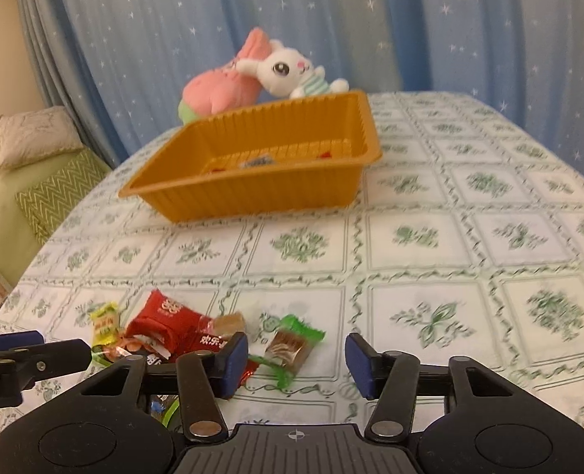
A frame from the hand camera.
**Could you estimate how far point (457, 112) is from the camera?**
48.2cm

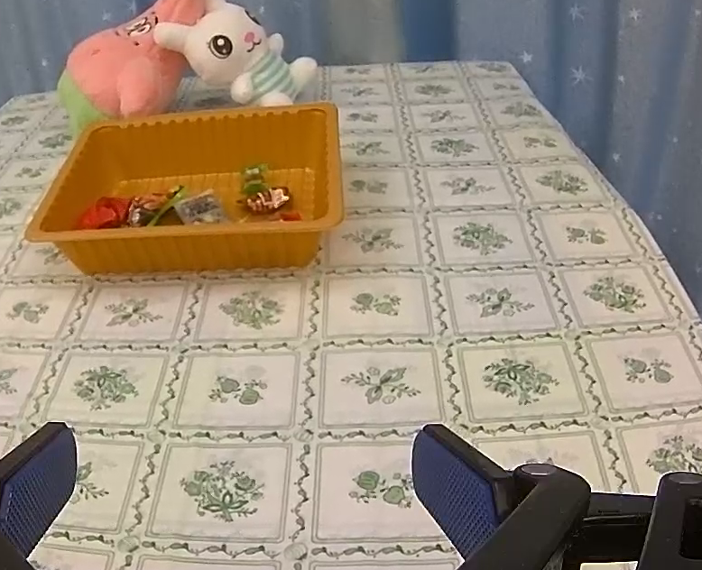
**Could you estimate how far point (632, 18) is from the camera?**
92.6cm

